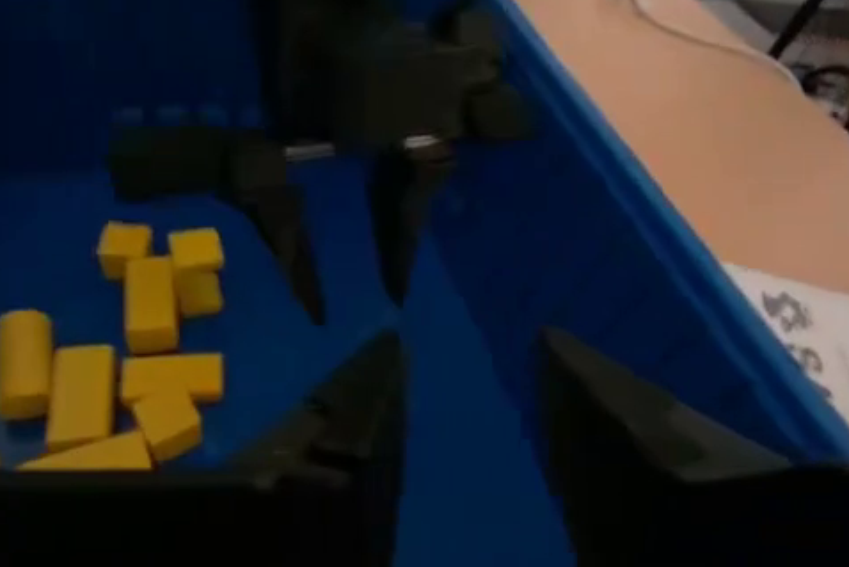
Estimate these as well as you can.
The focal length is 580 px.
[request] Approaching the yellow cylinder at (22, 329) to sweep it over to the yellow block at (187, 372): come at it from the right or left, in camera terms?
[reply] Left
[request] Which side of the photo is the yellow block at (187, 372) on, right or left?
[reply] Left
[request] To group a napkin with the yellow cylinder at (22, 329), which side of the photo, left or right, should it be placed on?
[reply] Left
